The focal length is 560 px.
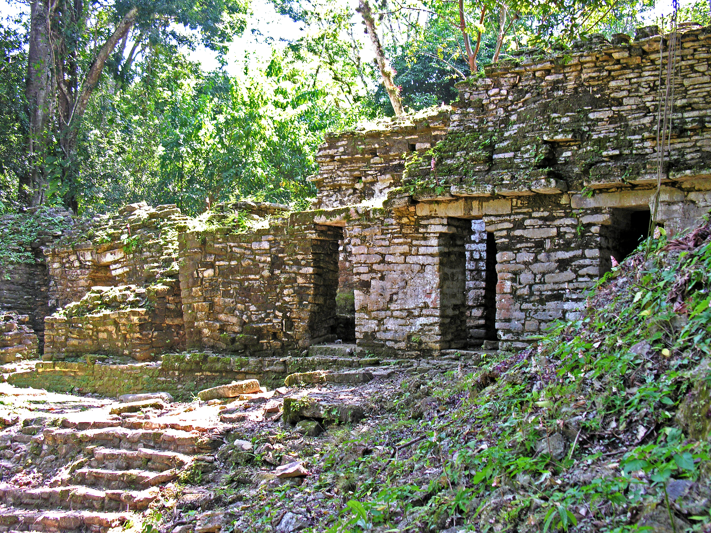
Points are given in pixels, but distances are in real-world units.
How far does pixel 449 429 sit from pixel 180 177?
15.1 m

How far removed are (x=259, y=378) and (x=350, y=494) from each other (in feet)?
16.1

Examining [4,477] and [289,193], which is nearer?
[4,477]

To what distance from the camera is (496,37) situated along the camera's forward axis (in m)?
17.0

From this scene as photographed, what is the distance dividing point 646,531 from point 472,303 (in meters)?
6.78

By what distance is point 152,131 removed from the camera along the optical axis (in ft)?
69.6

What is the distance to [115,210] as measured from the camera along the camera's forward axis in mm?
18703

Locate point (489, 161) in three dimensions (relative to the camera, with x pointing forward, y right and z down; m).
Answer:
(7.21, 1.71, -1.34)

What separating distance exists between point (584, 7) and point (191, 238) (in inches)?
273

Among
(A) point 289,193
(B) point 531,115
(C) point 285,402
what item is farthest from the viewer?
(A) point 289,193

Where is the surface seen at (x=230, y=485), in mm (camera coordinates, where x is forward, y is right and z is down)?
(5020, -1110, 1954)

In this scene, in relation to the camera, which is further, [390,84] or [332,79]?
[332,79]

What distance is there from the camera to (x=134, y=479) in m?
5.62

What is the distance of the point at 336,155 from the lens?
10.1m

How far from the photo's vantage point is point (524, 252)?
6.90 metres

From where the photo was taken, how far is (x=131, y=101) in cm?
2145

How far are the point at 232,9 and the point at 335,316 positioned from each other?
16.2 metres

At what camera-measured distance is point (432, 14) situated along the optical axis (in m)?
17.8

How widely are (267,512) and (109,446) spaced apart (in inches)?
118

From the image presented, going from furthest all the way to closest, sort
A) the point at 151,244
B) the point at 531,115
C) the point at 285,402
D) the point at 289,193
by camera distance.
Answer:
the point at 289,193 → the point at 151,244 → the point at 531,115 → the point at 285,402

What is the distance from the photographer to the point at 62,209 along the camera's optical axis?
53.8 feet

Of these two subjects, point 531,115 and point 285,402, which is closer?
point 285,402

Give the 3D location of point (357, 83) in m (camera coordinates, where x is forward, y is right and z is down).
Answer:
(18.38, 0.06, -5.96)
